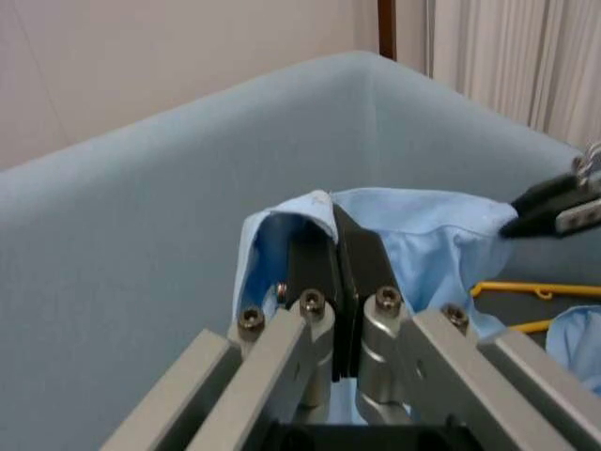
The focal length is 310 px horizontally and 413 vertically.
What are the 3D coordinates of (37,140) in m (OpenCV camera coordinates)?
(-0.387, -0.096, 0.449)

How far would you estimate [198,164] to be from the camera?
483mm

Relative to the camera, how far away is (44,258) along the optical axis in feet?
1.218

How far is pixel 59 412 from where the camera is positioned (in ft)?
1.308

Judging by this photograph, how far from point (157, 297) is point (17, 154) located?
0.250 m

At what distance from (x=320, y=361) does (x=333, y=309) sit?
0.043 ft

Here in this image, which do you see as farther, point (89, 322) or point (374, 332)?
point (89, 322)

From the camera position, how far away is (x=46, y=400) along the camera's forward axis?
38.8cm

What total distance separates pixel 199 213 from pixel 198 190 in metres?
0.028

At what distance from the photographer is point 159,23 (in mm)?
530

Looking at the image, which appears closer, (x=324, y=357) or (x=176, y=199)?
(x=324, y=357)

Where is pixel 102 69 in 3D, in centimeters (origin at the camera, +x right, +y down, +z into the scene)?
(-31.5, -19.1, 48.9)

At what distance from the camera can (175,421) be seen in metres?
0.061

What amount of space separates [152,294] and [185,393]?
1.446 ft

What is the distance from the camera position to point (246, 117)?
1.734 ft

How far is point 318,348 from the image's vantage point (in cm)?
9.0

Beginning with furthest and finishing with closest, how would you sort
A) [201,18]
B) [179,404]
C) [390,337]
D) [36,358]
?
[201,18]
[36,358]
[390,337]
[179,404]

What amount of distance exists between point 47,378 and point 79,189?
0.185 m

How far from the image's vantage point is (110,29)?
1.593 ft

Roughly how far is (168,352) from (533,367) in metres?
0.507

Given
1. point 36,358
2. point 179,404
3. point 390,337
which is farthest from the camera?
point 36,358

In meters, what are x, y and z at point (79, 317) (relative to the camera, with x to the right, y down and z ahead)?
(-0.289, 0.090, 0.401)

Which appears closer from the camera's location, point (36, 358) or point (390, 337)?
point (390, 337)
